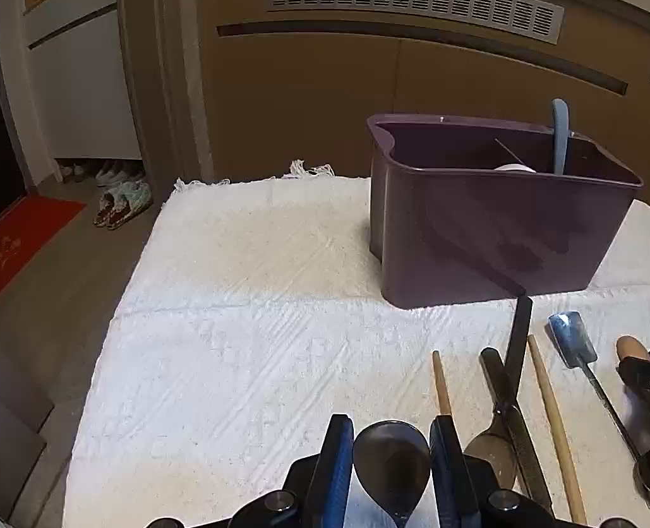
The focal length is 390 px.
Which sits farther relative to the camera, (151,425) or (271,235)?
(271,235)

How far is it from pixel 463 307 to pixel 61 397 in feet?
3.23

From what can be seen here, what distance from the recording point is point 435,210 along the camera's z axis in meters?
0.21

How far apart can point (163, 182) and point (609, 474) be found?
1109mm

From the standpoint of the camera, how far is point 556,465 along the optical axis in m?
0.17

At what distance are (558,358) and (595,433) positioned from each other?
0.06 meters

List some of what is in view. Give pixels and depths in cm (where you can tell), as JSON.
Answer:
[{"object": "white cloth", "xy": [243, 301], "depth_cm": 27.2}, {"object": "dark metal spoon", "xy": [393, 468]}]

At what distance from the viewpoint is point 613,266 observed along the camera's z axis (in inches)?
11.51

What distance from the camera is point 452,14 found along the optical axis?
0.60m

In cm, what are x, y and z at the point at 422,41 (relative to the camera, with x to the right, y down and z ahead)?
(16.5, -44.2, 65.5)

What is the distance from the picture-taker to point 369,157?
2.853 feet

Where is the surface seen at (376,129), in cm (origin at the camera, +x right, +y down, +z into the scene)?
(3.0, -8.7, 23.8)

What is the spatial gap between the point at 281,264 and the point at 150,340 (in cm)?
11.4

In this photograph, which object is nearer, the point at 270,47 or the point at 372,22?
the point at 372,22

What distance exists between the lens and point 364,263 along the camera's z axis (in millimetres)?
298

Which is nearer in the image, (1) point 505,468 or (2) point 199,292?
(1) point 505,468

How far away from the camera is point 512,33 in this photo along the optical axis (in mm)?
567

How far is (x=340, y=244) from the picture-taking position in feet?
1.04
